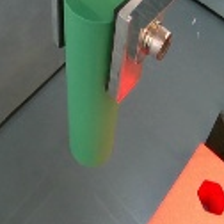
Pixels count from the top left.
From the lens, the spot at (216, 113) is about 0.479m away.
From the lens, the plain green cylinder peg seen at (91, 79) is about 0.147m away.
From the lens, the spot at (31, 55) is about 0.452m away.
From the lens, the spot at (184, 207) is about 0.345m away.
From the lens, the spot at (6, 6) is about 0.424m away.
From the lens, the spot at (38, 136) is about 0.432m away.
